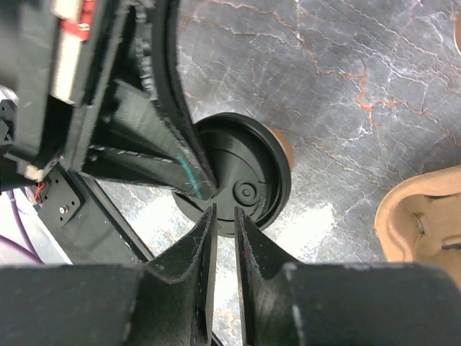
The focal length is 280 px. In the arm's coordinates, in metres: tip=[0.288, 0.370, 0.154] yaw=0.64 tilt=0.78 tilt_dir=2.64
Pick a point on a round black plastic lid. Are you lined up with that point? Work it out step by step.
Round black plastic lid: pixel (248, 162)
Where the gripper would land, going straight down: (245, 198)
Gap right in the image ≈ 0.002 m
Gap up in the image ≈ 0.023 m
Image right, in the arm's axes = (cos(yaw), sin(yaw)) = (cos(0.64), sin(0.64)) = (0.802, 0.597)
Image up, in the arm's axes = (-sin(yaw), cos(yaw)) = (-0.597, 0.802)
Move = gap right * image right + gap up * image up = 0.002 * (0.802, 0.597) + 0.023 * (-0.597, 0.802) = (-0.012, 0.020) m
New position = tip + move = (0.288, 0.370) + (-0.012, 0.020) = (0.276, 0.390) m
Distance to move = sqrt((-0.012)^2 + 0.020^2) = 0.023 m
Lined up (within 0.02 m)? 0.023 >= 0.02, so no
